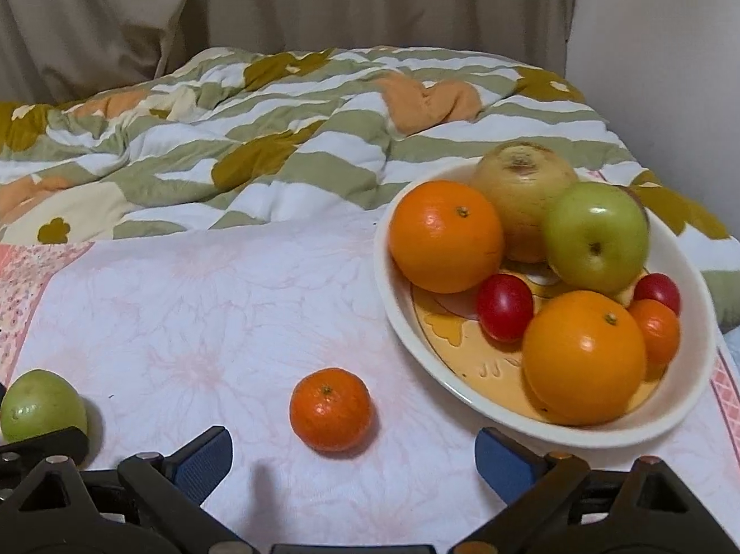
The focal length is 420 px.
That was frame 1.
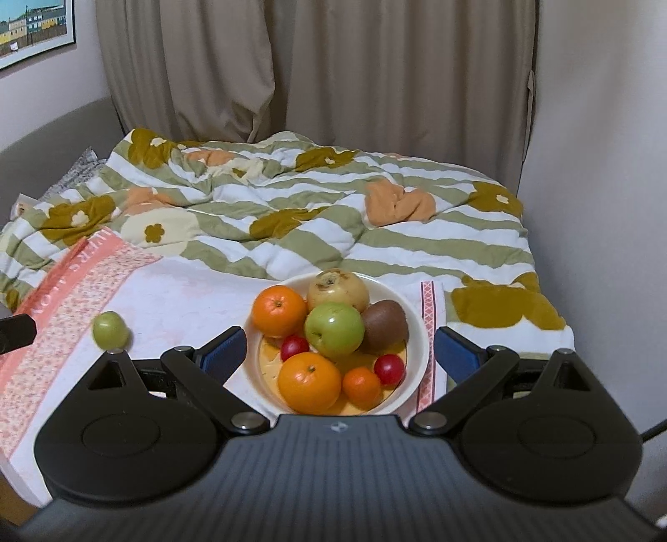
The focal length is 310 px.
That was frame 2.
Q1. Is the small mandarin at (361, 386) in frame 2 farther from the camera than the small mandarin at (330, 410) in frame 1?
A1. Yes.

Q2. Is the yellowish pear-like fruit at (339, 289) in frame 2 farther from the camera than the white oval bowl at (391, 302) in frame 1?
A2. Yes.

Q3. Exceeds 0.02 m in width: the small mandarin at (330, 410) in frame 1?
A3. Yes.

